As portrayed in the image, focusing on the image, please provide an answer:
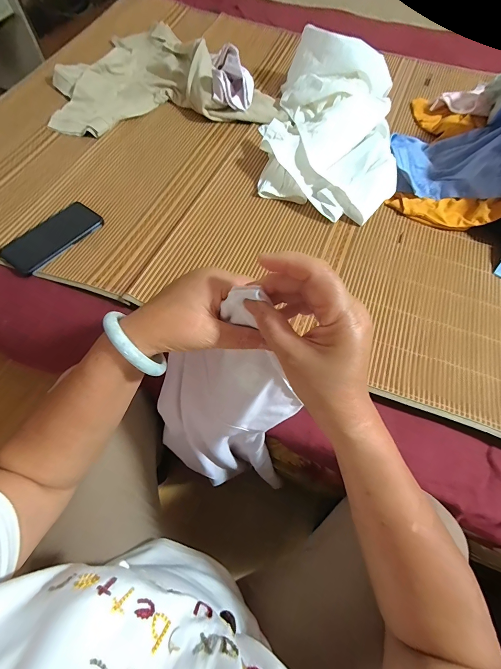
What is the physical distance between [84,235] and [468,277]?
2.181 feet

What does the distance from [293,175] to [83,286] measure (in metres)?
0.423

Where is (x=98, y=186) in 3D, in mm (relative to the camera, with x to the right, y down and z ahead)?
(-292, -284, 583)

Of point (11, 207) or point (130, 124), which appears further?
point (130, 124)

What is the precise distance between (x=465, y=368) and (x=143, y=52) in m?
0.989

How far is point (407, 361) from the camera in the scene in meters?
0.436

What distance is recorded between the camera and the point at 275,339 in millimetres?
231

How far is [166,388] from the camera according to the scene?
1.342ft

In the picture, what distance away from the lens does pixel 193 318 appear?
26.1 cm

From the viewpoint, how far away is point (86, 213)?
1.790 ft

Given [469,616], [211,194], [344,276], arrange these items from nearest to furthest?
[469,616] < [344,276] < [211,194]

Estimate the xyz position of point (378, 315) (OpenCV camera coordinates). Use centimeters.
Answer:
(20.4, -3.1, 48.3)

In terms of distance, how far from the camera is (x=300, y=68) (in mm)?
663

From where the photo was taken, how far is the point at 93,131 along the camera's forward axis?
629 millimetres

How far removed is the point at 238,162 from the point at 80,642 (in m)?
0.703

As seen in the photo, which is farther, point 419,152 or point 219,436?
point 419,152

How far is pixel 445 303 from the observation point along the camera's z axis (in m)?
0.495

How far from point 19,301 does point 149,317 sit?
0.363 meters

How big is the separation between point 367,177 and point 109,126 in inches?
21.37

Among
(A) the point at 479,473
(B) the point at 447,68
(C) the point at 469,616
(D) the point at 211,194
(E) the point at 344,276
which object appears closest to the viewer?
(C) the point at 469,616

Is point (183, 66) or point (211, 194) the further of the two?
point (183, 66)

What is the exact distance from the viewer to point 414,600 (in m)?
0.237

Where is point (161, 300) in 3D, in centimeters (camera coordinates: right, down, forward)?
(-7.8, -3.0, 26.6)
